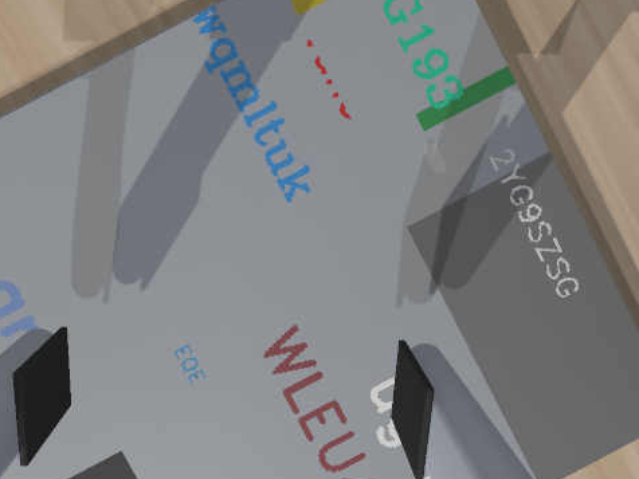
> In this picture, how far from the camera is the book at [228, 291], in meters? Leave out the unit.
0.121
> How far into the scene is point [67, 239], counting from the camera, in meters? Leave out the unit.
0.115
> does the camera sit more than 0.24 metres from point [365, 172]
No
> depth of point [518, 372]
I need it in meters. Leave out the unit.
0.130
> Work out how far point [290, 227] is from the camera's viewpoint. I need it in meters. Leave out the unit.
0.122
> distance from camera to point [91, 290], in meters? Leave out the unit.
0.117
> From where this photo was taken, how far away is point [492, 129], in meters? Leave out the unit.
0.126
